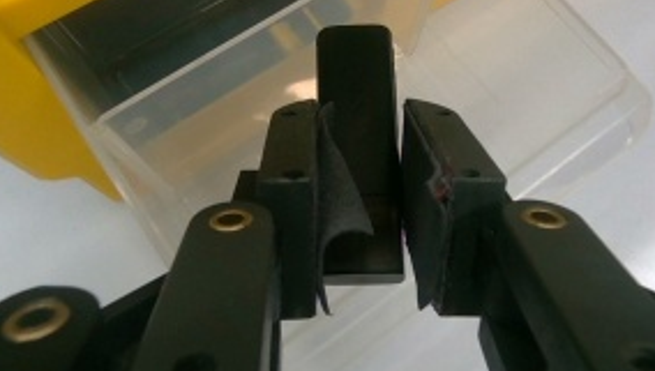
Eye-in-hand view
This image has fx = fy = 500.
(1) Give me the depth of the point at [377, 259]. (in cm) Format: JSON
Solution: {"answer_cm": 9.9}
(2) The small black rectangular block @ [360, 81] further away than the point at [483, 14]? Format: JSON
Solution: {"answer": false}
(3) Could you tell me how far apart the small black rectangular block @ [360, 81] and the point at [14, 180] really are? (in cm) Format: JSON
Solution: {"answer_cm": 17.8}
(4) Is the point at [17, 233] nearer than 50 centimeters to the camera or not? Format: JSON
Solution: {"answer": true}
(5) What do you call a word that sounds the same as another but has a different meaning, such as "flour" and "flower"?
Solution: A homophone
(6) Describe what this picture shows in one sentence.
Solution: A black two-fingered gripper with peeling finger pads is seen around a black rectangular block, with a clear plastic container and something yellow behind it on a pale surface.
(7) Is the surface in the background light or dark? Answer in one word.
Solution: Light
